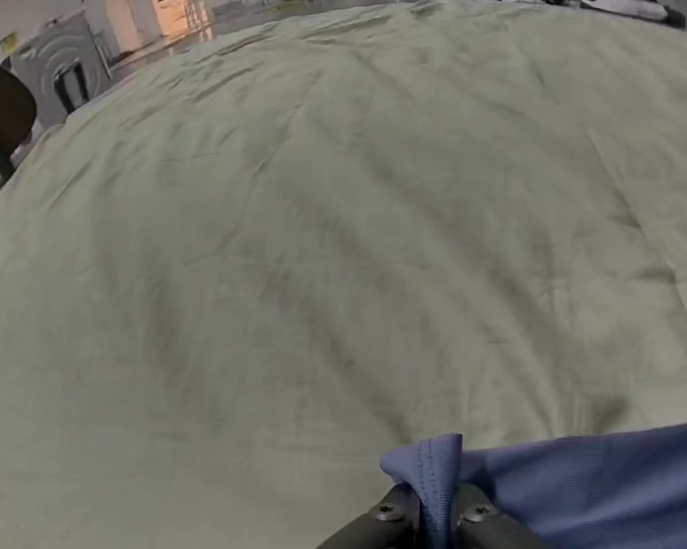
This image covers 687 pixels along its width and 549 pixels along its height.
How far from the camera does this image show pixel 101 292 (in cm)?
19.5

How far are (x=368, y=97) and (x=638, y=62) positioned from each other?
1.026 feet

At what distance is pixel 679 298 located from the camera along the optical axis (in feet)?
0.354

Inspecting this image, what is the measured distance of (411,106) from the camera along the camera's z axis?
252 millimetres

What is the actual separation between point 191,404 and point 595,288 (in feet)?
0.516

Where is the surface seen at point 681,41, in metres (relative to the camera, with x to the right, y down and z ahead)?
(0.519, -0.426, 0.389)

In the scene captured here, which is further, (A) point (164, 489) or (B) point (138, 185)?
(B) point (138, 185)

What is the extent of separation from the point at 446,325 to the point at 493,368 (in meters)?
0.023

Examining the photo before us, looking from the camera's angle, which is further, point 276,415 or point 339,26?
point 339,26

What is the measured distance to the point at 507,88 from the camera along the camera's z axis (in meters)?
0.255

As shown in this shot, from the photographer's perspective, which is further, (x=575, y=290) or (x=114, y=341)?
(x=114, y=341)

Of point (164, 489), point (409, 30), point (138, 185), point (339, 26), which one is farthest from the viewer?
point (339, 26)

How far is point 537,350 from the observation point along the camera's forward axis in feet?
0.365

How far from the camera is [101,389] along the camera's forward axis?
0.489ft

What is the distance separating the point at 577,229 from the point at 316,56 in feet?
1.224

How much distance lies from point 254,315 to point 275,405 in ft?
0.135

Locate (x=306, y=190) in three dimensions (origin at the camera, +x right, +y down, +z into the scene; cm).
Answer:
(-2.0, -4.5, 20.2)

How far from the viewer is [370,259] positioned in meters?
0.156

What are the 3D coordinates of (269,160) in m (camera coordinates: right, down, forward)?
(-0.048, -0.072, 0.237)

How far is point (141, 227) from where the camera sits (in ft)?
0.745

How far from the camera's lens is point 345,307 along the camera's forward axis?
14.3 centimetres

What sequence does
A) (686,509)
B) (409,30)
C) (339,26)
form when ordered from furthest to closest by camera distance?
(339,26), (409,30), (686,509)

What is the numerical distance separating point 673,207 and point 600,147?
62mm
